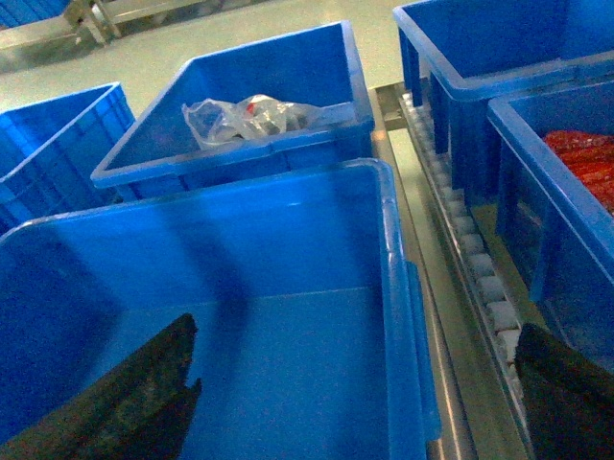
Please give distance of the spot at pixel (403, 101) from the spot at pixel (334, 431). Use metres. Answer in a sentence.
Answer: Measured in 3D, the distance from the spot at pixel (403, 101) to the spot at pixel (334, 431) is 0.668 m.
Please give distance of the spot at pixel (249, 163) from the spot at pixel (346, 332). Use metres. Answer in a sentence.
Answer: Measured in 3D, the distance from the spot at pixel (249, 163) to the spot at pixel (346, 332) is 0.216 m.
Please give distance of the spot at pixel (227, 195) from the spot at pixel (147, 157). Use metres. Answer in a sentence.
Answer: Measured in 3D, the distance from the spot at pixel (227, 195) to the spot at pixel (147, 157) is 0.263 m.
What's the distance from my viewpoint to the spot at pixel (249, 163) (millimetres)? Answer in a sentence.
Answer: The spot at pixel (249, 163) is at a depth of 437 mm.
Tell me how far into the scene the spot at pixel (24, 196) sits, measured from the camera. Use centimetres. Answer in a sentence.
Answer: The spot at pixel (24, 196) is at a depth of 56.9 cm.
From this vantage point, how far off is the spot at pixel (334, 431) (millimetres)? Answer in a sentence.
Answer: Seen from the camera, the spot at pixel (334, 431) lies at a depth of 337 mm.
